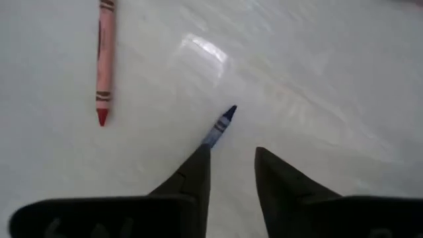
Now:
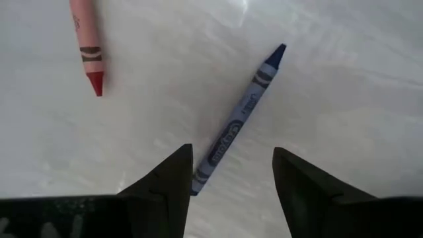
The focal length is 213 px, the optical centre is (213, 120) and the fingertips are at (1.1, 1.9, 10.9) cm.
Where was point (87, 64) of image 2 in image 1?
[98, 102]
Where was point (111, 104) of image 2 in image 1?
[109, 134]
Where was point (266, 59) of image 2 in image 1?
[224, 114]
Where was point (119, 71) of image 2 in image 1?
[121, 110]
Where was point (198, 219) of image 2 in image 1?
out of view
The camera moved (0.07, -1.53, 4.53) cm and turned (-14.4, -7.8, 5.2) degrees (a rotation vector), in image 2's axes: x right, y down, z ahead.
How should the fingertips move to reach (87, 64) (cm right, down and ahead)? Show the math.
Match in image 1: (98, 102)
Lens distortion: small
Corrected for the turn = (98, 102) rotated by (14.4, 7.8, -5.2) degrees = (125, 58)
Shift in x = 125 - 87 = 38 px
Pixels from centre = 125 - 213 = -88 px
Depth = (focal length · move right - pixels from centre · move ahead) / shift = (213 · 0.07 - (-88) · 4.53) / 38 = (14.91 - (-398.64)) / 38 = 413.55 / 38 = 10.9 cm
Right of the camera = (x - centre x) · depth / focal length = (87 - 213) · 10.9 / 213 = -6.4 cm
Down from the camera = (y - centre y) · depth / focal length = (64 - 120) · 10.9 / 213 = -2.9 cm
Offset = (right, down, depth) - fingertips = (-6.4, -2.9, 10.9) - (1.1, 1.9, 10.9) = (-7.5, -4.8, 0.0) cm
Is that point where the fingertips would close? no
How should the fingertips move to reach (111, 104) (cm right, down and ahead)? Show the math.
Match in image 1: (109, 134)
Lens distortion: small
Corrected for the turn = (109, 134) rotated by (14.4, 7.8, -5.2) degrees = (141, 88)
Shift in x = 141 - 111 = 30 px
Pixels from centre = 141 - 213 = -72 px
Depth = (focal length · move right - pixels from centre · move ahead) / shift = (213 · 0.07 - (-72) · 4.53) / 30 = (14.91 - (-326.16)) / 30 = 341.07 / 30 = 11.4 cm
Right of the camera = (x - centre x) · depth / focal length = (111 - 213) · 11.4 / 213 = -5.5 cm
Down from the camera = (y - centre y) · depth / focal length = (104 - 120) · 11.4 / 213 = -0.9 cm
Offset = (right, down, depth) - fingertips = (-5.5, -0.9, 11.4) - (1.1, 1.9, 10.9) = (-6.6, -2.8, 0.5) cm
Is that point where the fingertips would close? no
